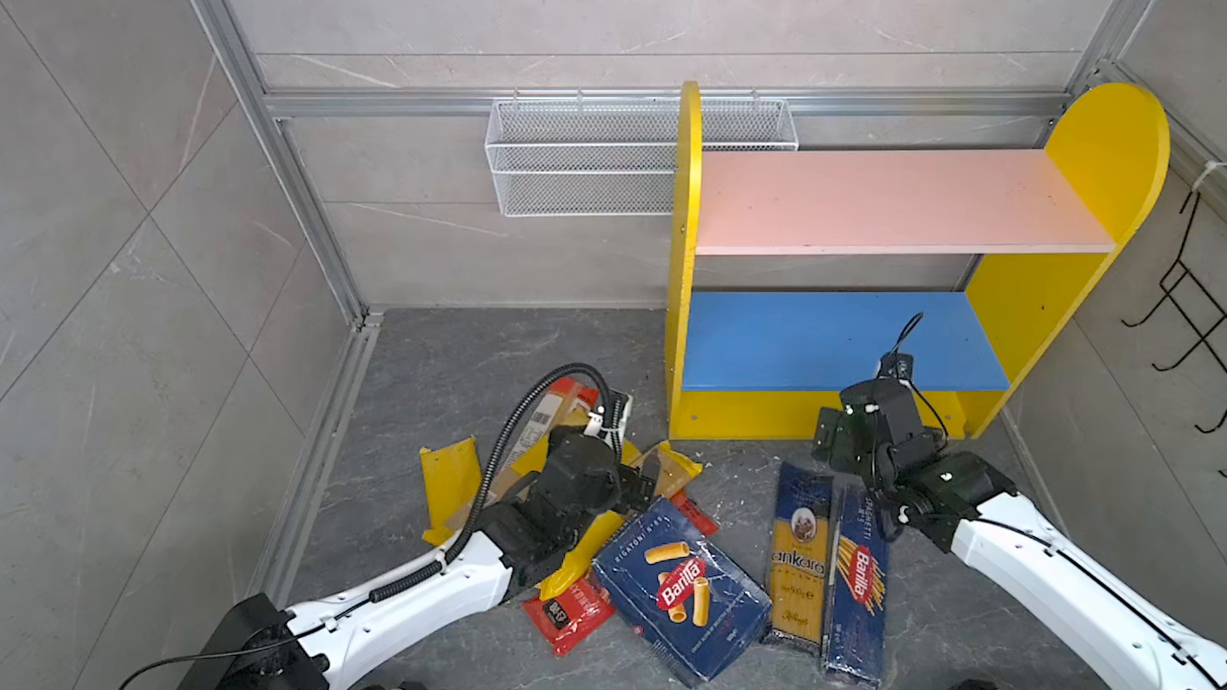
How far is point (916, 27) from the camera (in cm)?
87.5
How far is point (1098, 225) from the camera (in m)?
0.755
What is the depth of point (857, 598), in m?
0.842
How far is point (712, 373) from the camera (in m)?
0.917
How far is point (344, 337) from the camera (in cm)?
125.5
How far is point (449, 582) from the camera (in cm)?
52.6
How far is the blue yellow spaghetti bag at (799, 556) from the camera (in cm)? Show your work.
Physical size ~ 26.7 cm
Edges: (796, 647), (802, 466)
Size in the image = sqrt((802 - 796)**2 + (647 - 466)**2) = 181 px
Focal length ~ 630 px
Distance from the camera = focal length * physical size / size in the image = 630 * 26.7 / 181 = 92.9 cm
